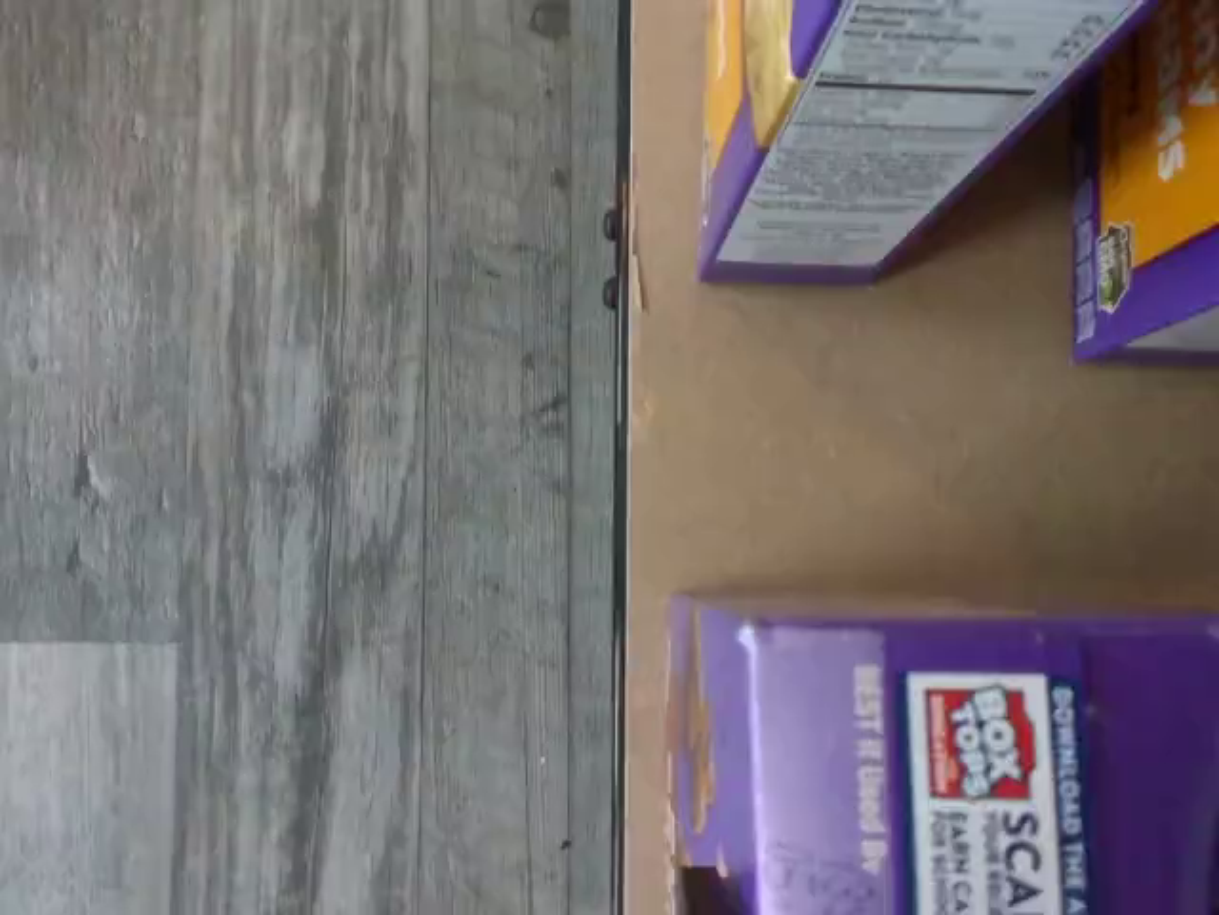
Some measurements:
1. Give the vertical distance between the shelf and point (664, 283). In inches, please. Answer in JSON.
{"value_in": 0.0}
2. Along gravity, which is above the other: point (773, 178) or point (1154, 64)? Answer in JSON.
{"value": "point (773, 178)"}
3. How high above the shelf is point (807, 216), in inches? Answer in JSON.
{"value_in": 2.3}
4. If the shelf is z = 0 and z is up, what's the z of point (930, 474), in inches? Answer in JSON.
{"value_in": 0.0}
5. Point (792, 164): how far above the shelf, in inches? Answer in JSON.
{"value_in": 3.6}
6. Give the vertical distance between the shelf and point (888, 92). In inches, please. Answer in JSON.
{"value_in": 4.9}
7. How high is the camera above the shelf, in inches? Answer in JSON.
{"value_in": 12.1}
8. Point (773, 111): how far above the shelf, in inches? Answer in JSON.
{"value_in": 4.5}
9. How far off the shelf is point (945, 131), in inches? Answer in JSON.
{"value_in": 4.3}
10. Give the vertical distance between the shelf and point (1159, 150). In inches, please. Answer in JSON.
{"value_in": 1.9}
